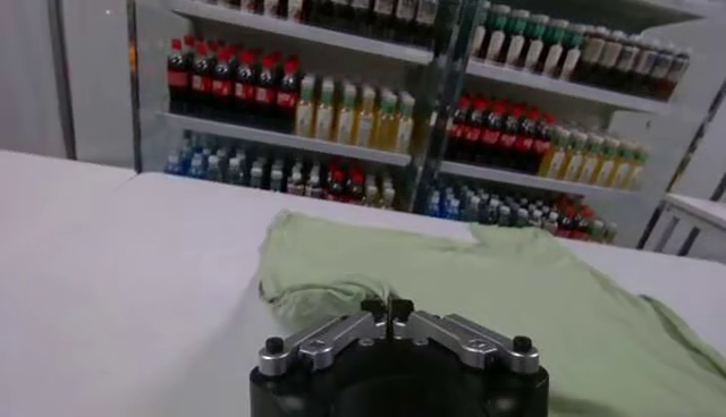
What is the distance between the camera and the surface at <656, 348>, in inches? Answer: 18.5 in
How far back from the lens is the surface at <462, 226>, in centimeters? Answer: 69.8 cm
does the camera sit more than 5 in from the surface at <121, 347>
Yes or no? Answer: yes
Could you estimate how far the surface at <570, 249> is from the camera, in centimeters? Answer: 69.7 cm
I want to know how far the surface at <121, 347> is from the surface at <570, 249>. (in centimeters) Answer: 70.6 cm
